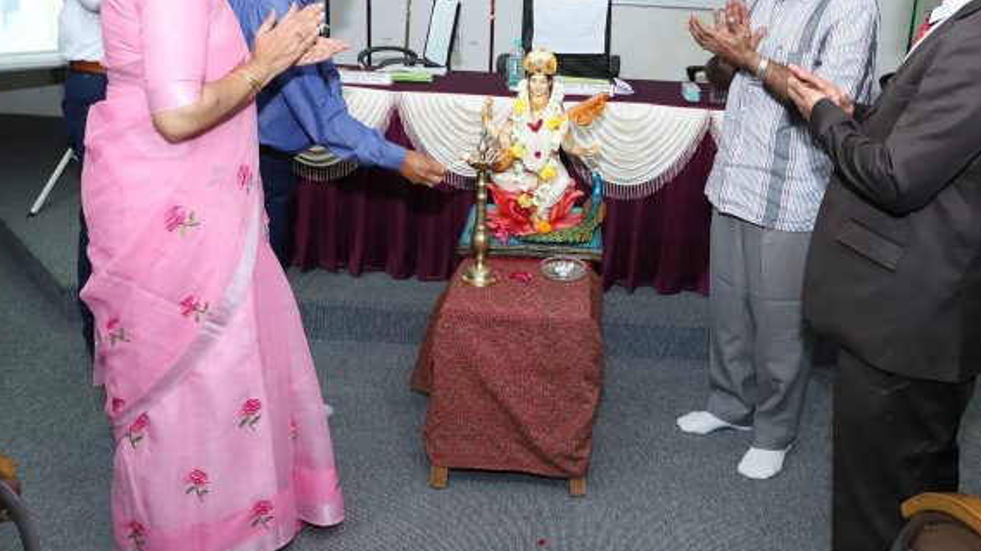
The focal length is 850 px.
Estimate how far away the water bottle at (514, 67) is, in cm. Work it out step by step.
Endpoints: (516, 38), (513, 91)
True span: about 22.0 cm
Span in the image = sqrt((516 - 513)^2 + (91 - 38)^2) = 53 px
Depth = focal length * true span / span in the image = 850 * 22.0 / 53 = 352.8 cm
